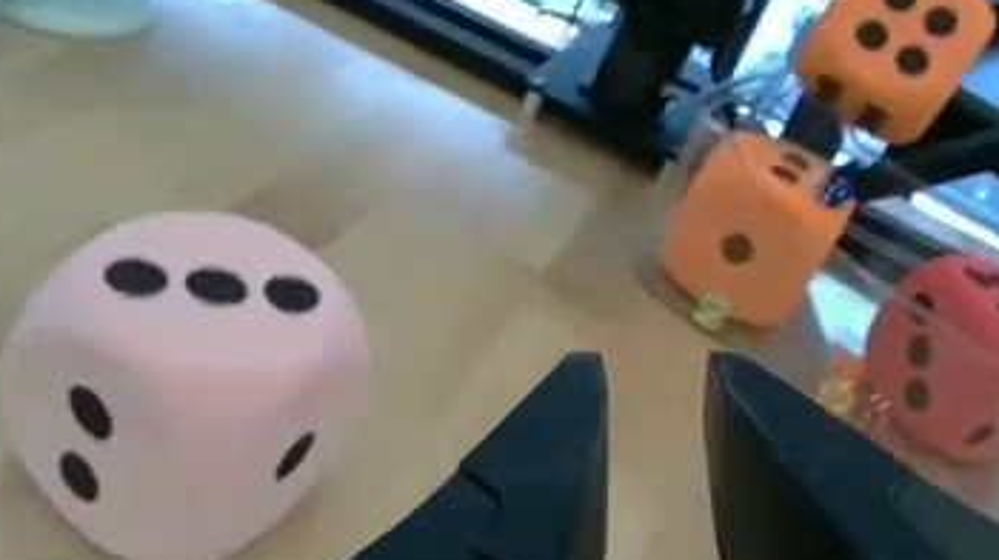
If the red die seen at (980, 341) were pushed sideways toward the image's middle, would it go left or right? left
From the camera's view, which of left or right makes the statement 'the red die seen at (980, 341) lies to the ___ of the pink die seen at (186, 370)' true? right
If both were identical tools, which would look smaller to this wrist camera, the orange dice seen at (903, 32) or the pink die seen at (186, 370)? the orange dice
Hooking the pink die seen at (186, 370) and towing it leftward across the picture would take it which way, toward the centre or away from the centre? away from the centre
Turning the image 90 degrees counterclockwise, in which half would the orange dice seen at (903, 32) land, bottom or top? top
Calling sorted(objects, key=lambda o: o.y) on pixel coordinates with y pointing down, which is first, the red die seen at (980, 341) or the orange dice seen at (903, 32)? the orange dice
